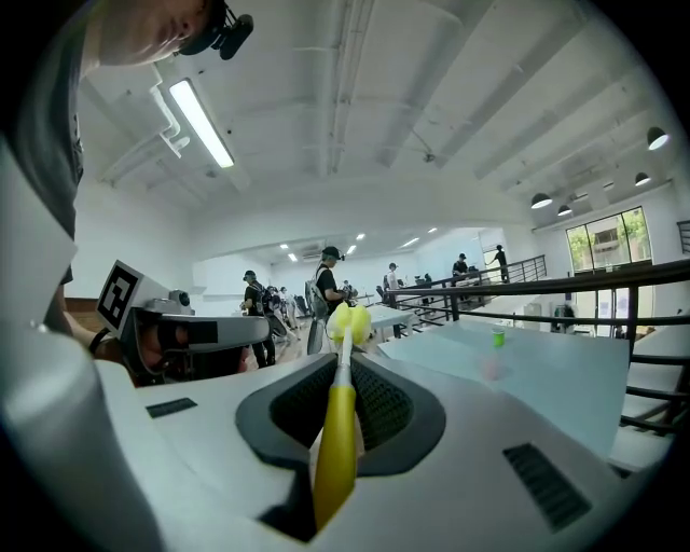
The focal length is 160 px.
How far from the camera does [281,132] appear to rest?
70.96 inches

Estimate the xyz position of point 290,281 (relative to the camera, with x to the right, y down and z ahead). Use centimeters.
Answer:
(-190.6, 29.4, 567.8)

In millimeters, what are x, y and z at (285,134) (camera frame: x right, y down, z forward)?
(-848, -2031, 1853)

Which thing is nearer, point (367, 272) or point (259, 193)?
point (259, 193)

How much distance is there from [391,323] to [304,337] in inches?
120.41

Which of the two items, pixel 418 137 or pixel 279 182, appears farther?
pixel 279 182

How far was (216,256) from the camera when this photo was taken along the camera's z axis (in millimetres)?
2509

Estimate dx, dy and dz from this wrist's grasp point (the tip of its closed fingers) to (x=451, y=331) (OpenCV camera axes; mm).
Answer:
(766, 355, 881)

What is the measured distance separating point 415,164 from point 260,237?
3556 mm

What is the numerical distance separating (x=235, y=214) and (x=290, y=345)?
3.089 metres

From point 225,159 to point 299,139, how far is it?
118.8 centimetres

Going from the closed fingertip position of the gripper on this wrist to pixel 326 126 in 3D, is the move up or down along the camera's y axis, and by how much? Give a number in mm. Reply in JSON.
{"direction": "up", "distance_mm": 2027}

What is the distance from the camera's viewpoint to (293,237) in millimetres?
2702

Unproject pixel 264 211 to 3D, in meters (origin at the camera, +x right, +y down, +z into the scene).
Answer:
(-1.419, -1.116, 2.655)

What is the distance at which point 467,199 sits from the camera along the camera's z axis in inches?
133.06

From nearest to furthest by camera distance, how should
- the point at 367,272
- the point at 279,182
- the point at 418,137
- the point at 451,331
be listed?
1. the point at 451,331
2. the point at 418,137
3. the point at 279,182
4. the point at 367,272

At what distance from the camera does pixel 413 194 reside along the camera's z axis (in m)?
3.165

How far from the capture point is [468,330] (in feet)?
3.008

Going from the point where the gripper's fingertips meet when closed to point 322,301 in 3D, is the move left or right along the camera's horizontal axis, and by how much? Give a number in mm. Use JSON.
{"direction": "left", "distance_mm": 218}

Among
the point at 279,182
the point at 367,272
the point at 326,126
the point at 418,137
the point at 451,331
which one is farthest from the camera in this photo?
the point at 367,272

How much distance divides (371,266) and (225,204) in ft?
14.673

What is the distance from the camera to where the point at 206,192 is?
2.358 metres

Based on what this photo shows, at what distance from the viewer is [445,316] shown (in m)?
3.117

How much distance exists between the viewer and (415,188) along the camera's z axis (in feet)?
10.439

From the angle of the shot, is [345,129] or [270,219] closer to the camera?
[345,129]

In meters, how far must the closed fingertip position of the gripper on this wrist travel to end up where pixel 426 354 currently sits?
0.907

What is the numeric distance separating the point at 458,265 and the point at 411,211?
8.951 ft
